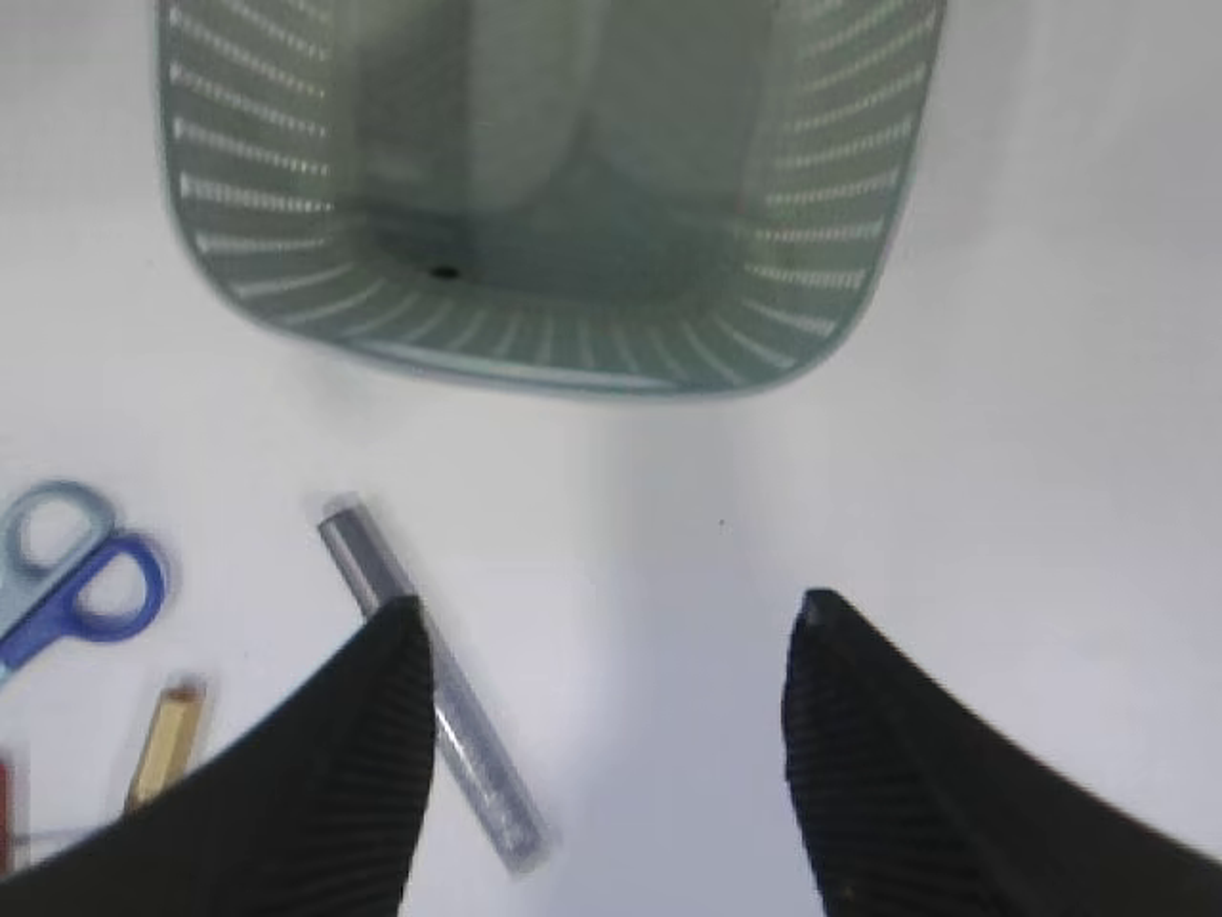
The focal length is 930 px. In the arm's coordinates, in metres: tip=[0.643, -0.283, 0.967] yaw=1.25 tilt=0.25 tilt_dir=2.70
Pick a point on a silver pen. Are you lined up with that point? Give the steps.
Silver pen: at (466, 734)
Where the gripper would land: (578, 404)
Error right in the picture ~ -0.036 m
Error up in the picture ~ -0.101 m
Picture right, in the arm's axes = (cos(yaw), sin(yaw)) = (cos(1.25), sin(1.25)) = (0.315, 0.949)
Picture up, in the arm's axes = (-sin(yaw), cos(yaw)) = (-0.949, 0.315)
Move = error right * picture right + error up * picture up = -0.036 * (0.315, 0.949) + (-0.101) * (-0.949, 0.315) = (0.085, -0.066) m
Target = tip + move = (0.643, -0.283) + (0.085, -0.066) = (0.728, -0.349) m
Distance to move = sqrt(0.085**2 + (-0.066)**2) = 0.108 m
Lined up (within 0.02 m)? 0.108 >= 0.02, so no
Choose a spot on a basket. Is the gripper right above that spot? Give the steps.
Basket: at (556, 191)
Where the gripper would land: (578, 404)
Error right in the picture ~ -0.006 m
Error up in the picture ~ 0.063 m
Picture right, in the arm's axes = (cos(yaw), sin(yaw)) = (cos(1.25), sin(1.25)) = (0.315, 0.949)
Picture up, in the arm's axes = (-sin(yaw), cos(yaw)) = (-0.949, 0.315)
Move = error right * picture right + error up * picture up = -0.006 * (0.315, 0.949) + 0.063 * (-0.949, 0.315) = (-0.062, 0.014) m
Target = tip + move = (0.643, -0.283) + (-0.062, 0.014) = (0.581, -0.269) m
Distance to move = sqrt((-0.062)**2 + 0.014**2) = 0.064 m
Lined up (within 0.02 m)? 0.064 >= 0.02, so no
